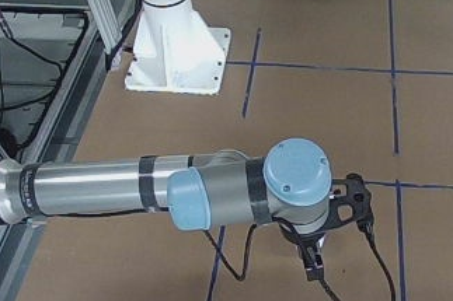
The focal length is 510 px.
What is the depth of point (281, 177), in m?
0.58
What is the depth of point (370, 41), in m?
1.55
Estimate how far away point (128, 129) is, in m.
1.34
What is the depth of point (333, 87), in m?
1.43
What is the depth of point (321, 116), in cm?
136.3
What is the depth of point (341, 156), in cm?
128.7
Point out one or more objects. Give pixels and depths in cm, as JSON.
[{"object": "white pedestal column", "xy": [173, 49], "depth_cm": 137.1}]
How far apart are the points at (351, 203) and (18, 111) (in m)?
2.15
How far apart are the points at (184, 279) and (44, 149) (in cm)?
150.7
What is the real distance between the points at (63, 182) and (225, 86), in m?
0.77
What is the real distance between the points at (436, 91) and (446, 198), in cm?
35.7
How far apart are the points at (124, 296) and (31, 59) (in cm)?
198.5
